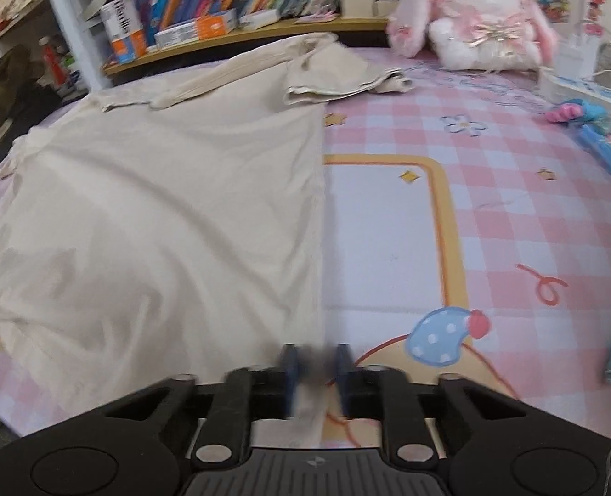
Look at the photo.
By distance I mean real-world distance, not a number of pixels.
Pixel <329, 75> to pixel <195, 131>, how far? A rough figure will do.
16 centimetres.
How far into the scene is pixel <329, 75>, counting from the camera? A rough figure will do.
35 centimetres.
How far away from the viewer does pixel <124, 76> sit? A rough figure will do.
62 centimetres.
